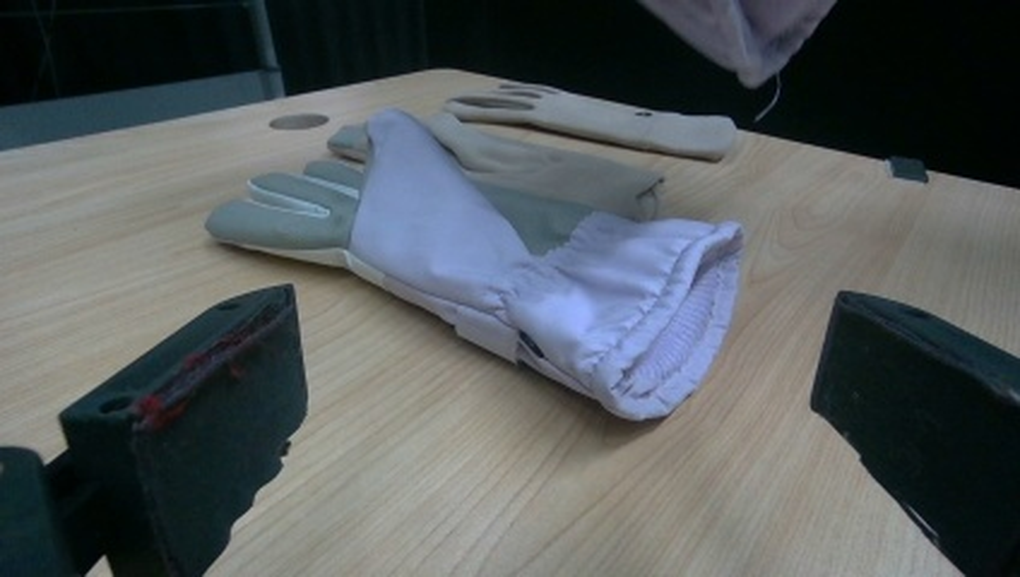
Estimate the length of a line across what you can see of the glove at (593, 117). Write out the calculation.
True size ~ 23.2 cm
Opposite edges: (462, 96), (732, 141)
Size in the image = sqrt((732 - 462)**2 + (141 - 96)**2) = 274 px
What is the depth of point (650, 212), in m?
0.298
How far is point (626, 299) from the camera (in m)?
0.177
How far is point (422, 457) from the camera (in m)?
0.160
